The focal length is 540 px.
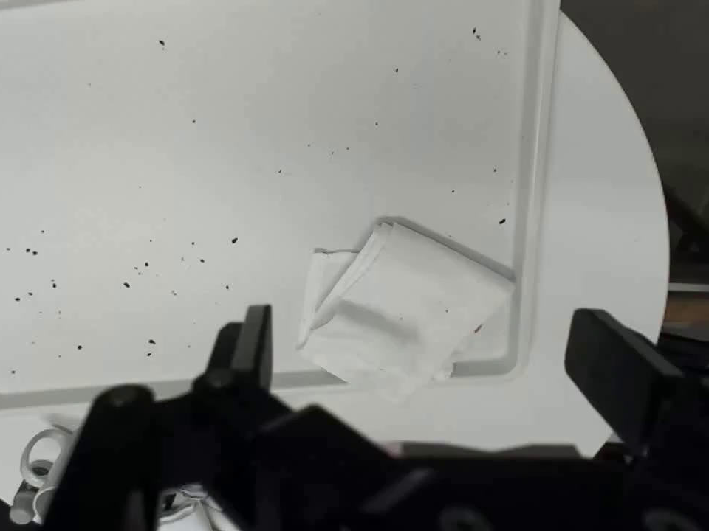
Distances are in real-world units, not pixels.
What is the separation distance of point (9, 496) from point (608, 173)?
33.13 inches

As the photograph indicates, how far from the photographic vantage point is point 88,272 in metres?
0.558

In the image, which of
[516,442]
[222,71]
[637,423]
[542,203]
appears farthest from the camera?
[516,442]

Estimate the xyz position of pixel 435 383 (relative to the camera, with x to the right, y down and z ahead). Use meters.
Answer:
(0.095, 0.141, 0.653)

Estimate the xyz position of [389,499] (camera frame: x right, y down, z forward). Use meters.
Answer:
(0.005, 0.033, 0.077)

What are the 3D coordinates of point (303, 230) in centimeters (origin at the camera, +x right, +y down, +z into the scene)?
(-5.2, -3.6, 55.0)

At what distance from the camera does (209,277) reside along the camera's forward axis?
0.569 metres

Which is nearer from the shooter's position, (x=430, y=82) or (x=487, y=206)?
(x=430, y=82)

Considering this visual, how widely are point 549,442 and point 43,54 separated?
71.1 cm

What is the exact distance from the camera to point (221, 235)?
0.547 m

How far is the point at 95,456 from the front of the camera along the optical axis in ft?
0.285

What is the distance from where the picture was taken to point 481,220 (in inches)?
21.85

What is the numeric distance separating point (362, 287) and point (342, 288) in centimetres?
2.1

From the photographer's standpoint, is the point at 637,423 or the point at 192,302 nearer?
the point at 637,423

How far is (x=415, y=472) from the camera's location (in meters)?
0.084

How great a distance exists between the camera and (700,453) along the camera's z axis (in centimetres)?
9.4

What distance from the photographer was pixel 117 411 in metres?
0.097

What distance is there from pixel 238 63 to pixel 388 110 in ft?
0.461

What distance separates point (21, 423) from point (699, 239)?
1.139m

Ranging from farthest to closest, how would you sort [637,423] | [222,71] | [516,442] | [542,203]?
[516,442]
[542,203]
[222,71]
[637,423]

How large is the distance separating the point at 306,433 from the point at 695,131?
1.647 m

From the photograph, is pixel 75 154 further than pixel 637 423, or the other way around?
pixel 75 154

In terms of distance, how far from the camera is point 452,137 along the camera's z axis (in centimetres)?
51.4
